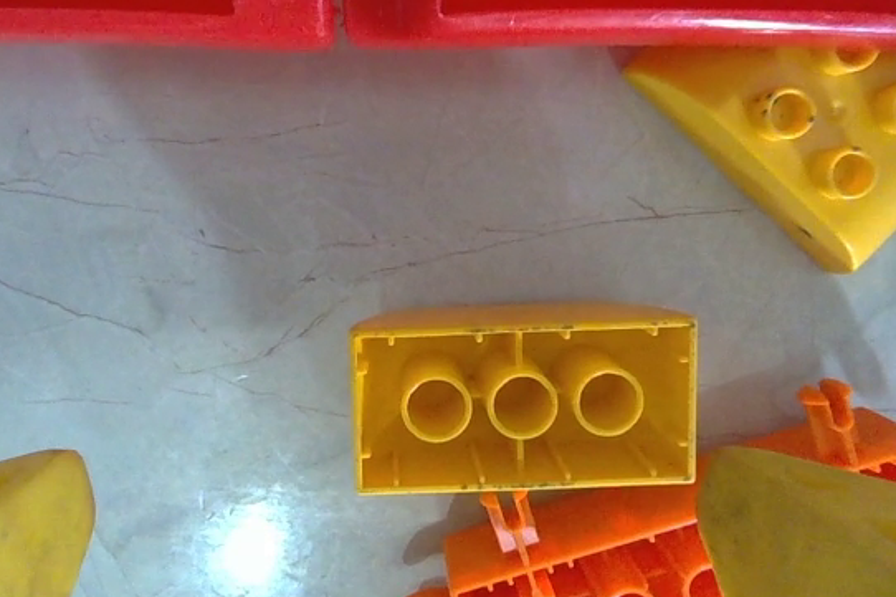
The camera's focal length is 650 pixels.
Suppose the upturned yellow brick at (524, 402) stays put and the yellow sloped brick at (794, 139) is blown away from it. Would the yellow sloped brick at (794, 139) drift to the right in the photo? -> Yes.
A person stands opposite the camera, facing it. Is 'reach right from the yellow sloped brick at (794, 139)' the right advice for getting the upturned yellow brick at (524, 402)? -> Yes.
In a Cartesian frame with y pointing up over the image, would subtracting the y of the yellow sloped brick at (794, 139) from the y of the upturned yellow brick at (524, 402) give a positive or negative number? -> Negative.
